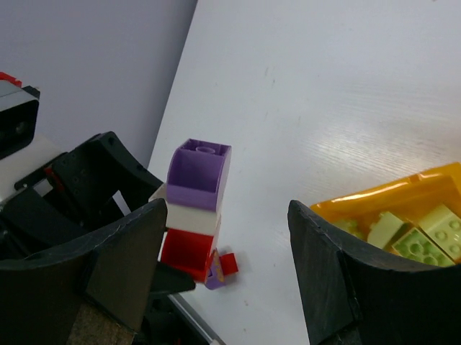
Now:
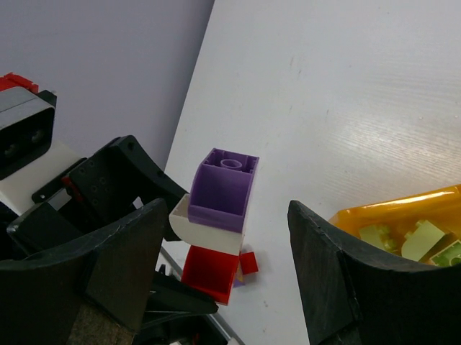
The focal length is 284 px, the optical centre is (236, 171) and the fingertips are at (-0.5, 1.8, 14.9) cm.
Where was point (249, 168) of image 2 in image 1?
[222, 153]
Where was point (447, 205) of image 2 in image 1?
[405, 197]
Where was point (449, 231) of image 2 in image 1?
[407, 221]
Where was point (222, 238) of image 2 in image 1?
[198, 218]
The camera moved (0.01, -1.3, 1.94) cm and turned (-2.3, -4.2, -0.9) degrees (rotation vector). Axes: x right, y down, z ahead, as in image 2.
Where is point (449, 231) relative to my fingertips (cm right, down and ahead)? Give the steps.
Same point in image 1: (407, 221)
Lens distortion: small
Without the rotation = (407, 221) rotated by (2.3, 4.2, 0.9) degrees = (435, 214)
Disparity in y = 214 - 231 = -17 px
Pixels from centre = 214 - 171 = 43 px
Depth = (focal length * move down - pixels from centre * move ahead) / disparity = (284 * (-1.3) - 43 * 1.94) / (-17) = (-369.2 - 83.42) / (-17) = -452.62 / (-17) = 26.6 cm
Right of the camera ~ 20.3 cm
Down from the camera ~ 5.8 cm
From the fingertips = (right, down, depth) - fingertips = (20.3, 5.8, 26.6) - (-0.5, 1.8, 14.9) = (20.8, 4.0, 11.7) cm
Between the fingers? no
